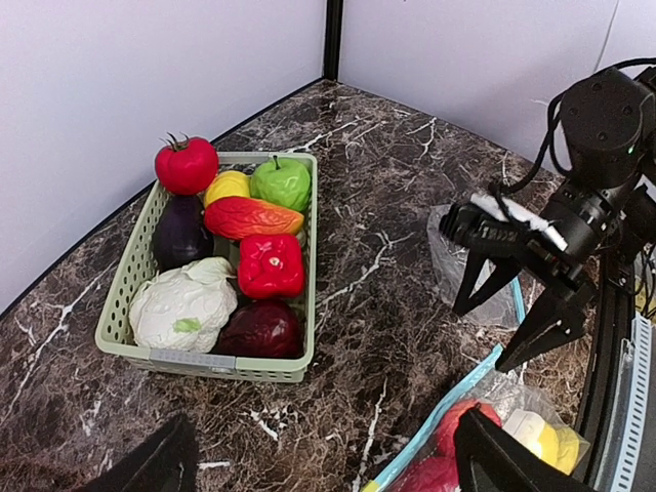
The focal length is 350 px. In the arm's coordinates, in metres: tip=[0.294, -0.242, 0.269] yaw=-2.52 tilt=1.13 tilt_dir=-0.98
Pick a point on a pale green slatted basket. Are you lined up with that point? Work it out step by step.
Pale green slatted basket: at (160, 359)
Where the gripper would land, going straight down: (311, 478)
Offset right in the picture ≈ -0.133 m
Offset up in the picture ≈ 0.087 m
Picture right, in the arm's axes = (cos(yaw), sin(yaw)) = (cos(-2.52), sin(-2.52)) = (-0.813, -0.582)
Picture up, in the arm's axes = (-sin(yaw), cos(yaw)) = (0.582, -0.813)
Move = offset right × picture right + offset up × picture up = -0.133 × (-0.813, -0.582) + 0.087 × (0.582, -0.813) = (0.159, 0.007) m
New position = tip + move = (0.294, -0.242) + (0.159, 0.007) = (0.453, -0.235) m
Length of the move = √(0.159² + 0.007²) = 0.159 m
Lined up (within 0.02 m)? 0.159 ≥ 0.02, so no
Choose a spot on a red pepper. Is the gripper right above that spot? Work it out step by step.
Red pepper: at (270, 271)
Where the gripper would land, going straight down: (311, 478)
Offset right in the picture ≈ -0.043 m
Offset up in the picture ≈ 0.188 m
Picture right, in the arm's axes = (cos(yaw), sin(yaw)) = (cos(-2.52), sin(-2.52)) = (-0.813, -0.582)
Picture up, in the arm's axes = (-sin(yaw), cos(yaw)) = (0.582, -0.813)
Move = offset right × picture right + offset up × picture up = -0.043 × (-0.813, -0.582) + 0.188 × (0.582, -0.813) = (0.144, -0.128) m
New position = tip + move = (0.294, -0.242) + (0.144, -0.128) = (0.438, -0.370) m
Length of the move = √(0.144² + (-0.128)²) = 0.193 m
Lined up (within 0.02 m)? 0.193 ≥ 0.02, so no
